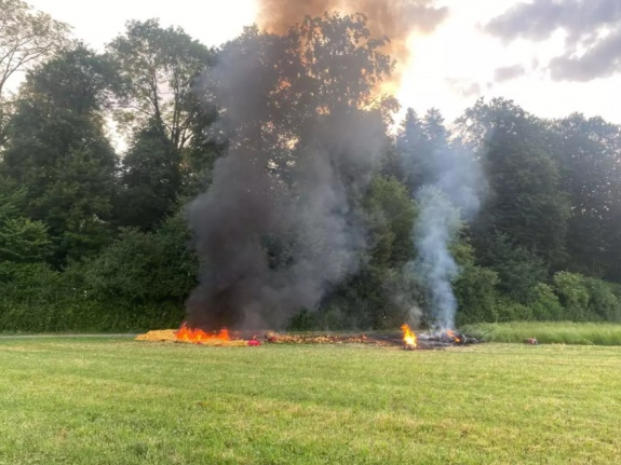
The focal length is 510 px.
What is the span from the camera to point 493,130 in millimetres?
36670

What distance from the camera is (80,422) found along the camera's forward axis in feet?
19.9

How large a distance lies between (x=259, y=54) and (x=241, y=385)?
55.6ft

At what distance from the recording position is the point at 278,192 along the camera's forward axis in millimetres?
20498

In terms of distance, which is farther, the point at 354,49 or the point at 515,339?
the point at 354,49

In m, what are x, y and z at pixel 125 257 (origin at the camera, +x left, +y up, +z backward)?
(7.92, -1.06, -21.63)

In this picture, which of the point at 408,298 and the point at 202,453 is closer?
the point at 202,453

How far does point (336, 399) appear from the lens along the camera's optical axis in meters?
7.29

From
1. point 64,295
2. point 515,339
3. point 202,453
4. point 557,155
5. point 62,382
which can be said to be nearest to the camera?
point 202,453

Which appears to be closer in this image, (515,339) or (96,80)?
(515,339)

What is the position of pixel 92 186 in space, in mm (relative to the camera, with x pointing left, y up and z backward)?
(11749, 2500, -27154)

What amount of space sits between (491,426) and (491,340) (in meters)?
12.0

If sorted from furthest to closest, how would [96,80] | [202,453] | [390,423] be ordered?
[96,80]
[390,423]
[202,453]

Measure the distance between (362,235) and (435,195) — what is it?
5.24 m

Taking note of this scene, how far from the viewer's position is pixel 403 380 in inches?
349

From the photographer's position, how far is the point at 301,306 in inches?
809

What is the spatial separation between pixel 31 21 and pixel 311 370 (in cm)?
3234

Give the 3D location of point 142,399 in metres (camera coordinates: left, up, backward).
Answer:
(2.40, -2.38, -7.18)

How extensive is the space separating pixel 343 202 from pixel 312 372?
12968 mm

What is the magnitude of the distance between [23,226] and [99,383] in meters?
18.2

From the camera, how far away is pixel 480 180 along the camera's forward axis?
32.7 meters

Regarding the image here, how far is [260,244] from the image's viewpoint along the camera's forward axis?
1963 centimetres

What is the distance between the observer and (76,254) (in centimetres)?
2526
